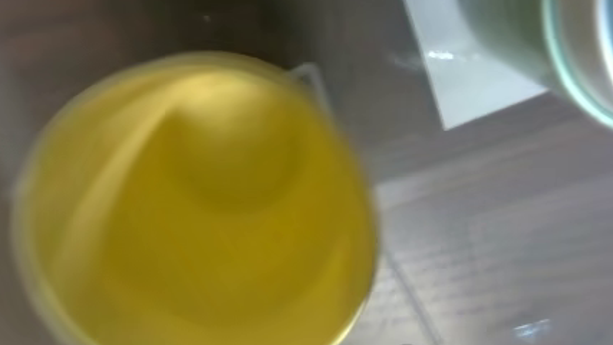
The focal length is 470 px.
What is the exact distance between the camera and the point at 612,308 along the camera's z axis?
236mm

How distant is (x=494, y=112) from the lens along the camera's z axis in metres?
0.203

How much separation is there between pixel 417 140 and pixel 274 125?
0.212 feet

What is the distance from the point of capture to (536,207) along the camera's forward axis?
21.8 centimetres

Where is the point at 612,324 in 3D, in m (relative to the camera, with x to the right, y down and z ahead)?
(0.150, 0.075, 0.239)

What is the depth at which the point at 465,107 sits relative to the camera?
0.201m

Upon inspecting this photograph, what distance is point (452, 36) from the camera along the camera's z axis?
192 mm

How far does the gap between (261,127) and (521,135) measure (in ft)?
0.362

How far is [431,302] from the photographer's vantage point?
0.233 metres

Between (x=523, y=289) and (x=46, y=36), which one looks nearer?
(x=46, y=36)

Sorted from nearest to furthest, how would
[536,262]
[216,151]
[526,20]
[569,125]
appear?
[526,20] → [216,151] → [569,125] → [536,262]

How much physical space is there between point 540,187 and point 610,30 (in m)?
0.139

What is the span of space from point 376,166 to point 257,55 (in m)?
0.070

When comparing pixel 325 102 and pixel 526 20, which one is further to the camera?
pixel 325 102

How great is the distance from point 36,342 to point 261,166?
0.170 metres

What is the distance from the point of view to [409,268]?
0.742 feet

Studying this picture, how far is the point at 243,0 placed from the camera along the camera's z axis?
187mm

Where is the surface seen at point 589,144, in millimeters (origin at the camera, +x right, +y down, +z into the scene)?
(118, -11, 209)

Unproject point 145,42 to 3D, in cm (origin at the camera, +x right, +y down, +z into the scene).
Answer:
(-6.7, -5.4, 19.1)

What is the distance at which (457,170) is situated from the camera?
0.211 m

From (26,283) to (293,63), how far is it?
0.175 m

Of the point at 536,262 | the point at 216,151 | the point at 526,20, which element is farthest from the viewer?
the point at 536,262

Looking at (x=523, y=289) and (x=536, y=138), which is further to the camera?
(x=523, y=289)
